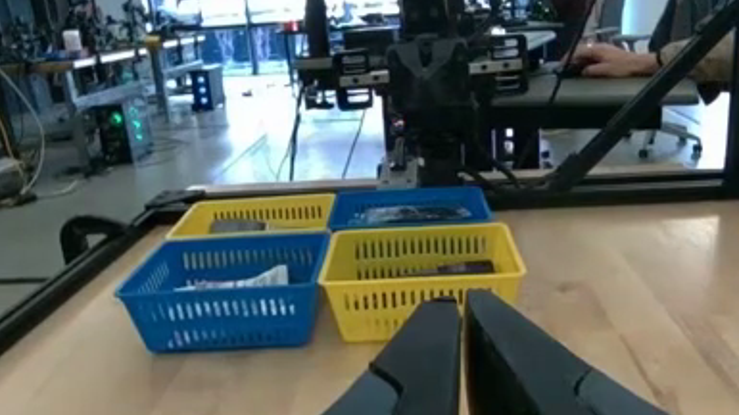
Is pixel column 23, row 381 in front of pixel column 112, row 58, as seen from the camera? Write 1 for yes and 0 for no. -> 1
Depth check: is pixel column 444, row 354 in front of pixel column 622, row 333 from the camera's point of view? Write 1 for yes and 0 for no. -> 1
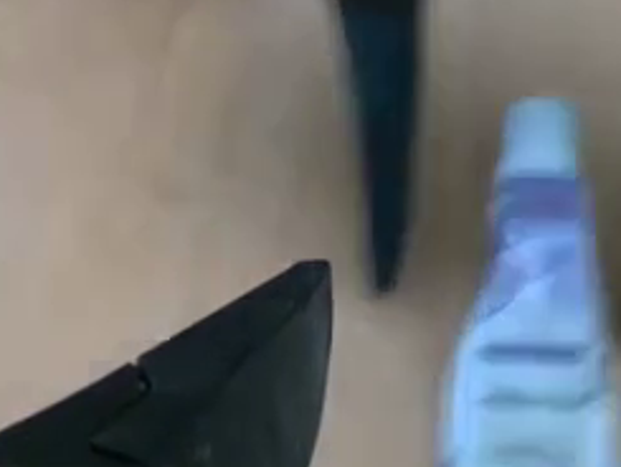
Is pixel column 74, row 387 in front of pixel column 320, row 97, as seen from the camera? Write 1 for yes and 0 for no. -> 1
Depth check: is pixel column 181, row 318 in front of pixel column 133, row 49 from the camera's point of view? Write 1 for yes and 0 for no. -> 1
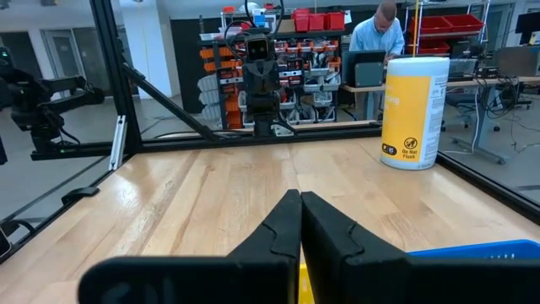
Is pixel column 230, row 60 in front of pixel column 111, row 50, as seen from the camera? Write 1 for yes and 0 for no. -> 0
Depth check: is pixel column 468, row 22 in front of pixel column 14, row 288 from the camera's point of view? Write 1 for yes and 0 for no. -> 0
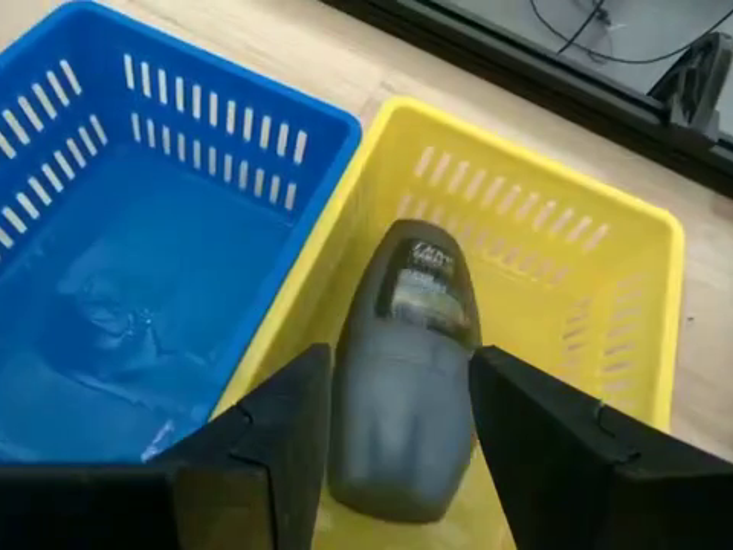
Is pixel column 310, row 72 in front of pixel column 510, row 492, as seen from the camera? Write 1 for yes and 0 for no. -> 0
